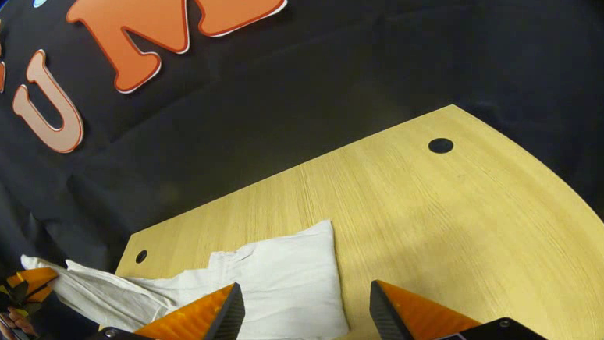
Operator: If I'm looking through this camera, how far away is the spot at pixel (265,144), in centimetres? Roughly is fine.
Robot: 59
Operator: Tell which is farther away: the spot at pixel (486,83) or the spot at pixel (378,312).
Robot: spot at pixel (486,83)
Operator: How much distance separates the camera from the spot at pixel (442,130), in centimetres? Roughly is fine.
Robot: 51
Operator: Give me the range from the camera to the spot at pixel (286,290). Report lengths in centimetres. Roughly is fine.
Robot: 34
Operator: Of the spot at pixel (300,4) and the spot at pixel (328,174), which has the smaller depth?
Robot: spot at pixel (300,4)
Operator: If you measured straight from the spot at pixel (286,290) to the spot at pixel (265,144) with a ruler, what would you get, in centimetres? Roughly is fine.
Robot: 37
